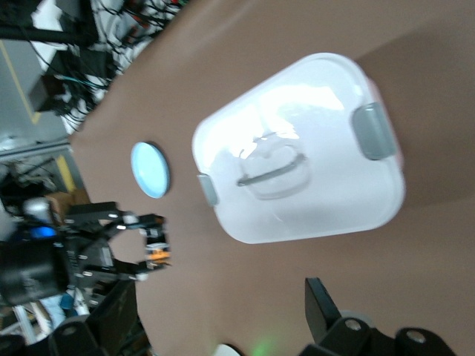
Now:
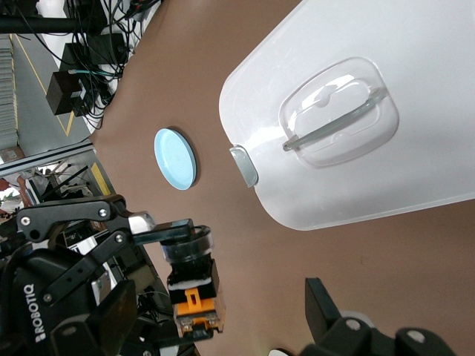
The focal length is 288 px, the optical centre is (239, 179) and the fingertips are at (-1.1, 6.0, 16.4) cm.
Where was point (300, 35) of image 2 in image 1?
[256, 107]
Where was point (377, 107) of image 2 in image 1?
[299, 165]
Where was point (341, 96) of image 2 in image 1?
[278, 153]
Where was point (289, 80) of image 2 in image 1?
[247, 135]
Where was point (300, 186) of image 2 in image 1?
[248, 210]
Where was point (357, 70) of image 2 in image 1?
[289, 139]
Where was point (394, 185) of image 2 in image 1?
[308, 217]
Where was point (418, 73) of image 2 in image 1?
[322, 150]
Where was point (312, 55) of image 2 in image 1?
[263, 123]
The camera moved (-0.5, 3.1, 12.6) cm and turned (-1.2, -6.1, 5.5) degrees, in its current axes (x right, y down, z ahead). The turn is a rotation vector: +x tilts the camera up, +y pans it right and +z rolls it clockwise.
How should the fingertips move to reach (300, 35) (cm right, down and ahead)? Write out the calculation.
In image 1: (256, 107)
Lens distortion: small
With the camera's turn undone = (256, 107) rotated by (1.2, 6.1, -5.5) degrees = (280, 97)
Shift in y = 97 − 35 = 62 px
Pixels from centre = 97 − 179 = -82 px
Depth = (focal length × move down − pixels from centre × move ahead) ÷ shift = (288 × 3.1 − (-82) × 12.6) ÷ 62 = (892.8 − (-1033.2)) ÷ 62 = 1926 ÷ 62 = 31.1 cm
Right of the camera ≈ 6.7 cm
Down from the camera ≈ -15.8 cm
Offset = (right, down, depth) − fingertips = (6.7, -15.8, 31.1) − (-1.1, 6.0, 16.4) = (7.8, -21.8, 14.7) cm
Between the fingers? no
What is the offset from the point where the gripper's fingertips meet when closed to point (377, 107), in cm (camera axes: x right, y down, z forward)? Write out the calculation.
In image 1: (299, 165)
Lens distortion: small
With the camera's turn undone = (299, 165) rotated by (1.2, 6.1, -5.5) degrees = (330, 151)
Shift in x = 330 − 377 = -47 px
Pixels from centre = 330 − 239 = 91 px
Depth = (focal length × move right − pixels from centre × move ahead) ÷ shift = (288 × (-0.5) − 91 × 12.6) ÷ (-47) = (-144 − 1146.6) ÷ (-47) = -1290.6 ÷ (-47) = 27.5 cm
Right of the camera ≈ 13.3 cm
Down from the camera ≈ -6.9 cm
Offset = (right, down, depth) − fingertips = (13.3, -6.9, 27.5) − (-1.1, 6.0, 16.4) = (14.4, -12.9, 11.1) cm
Between the fingers? no
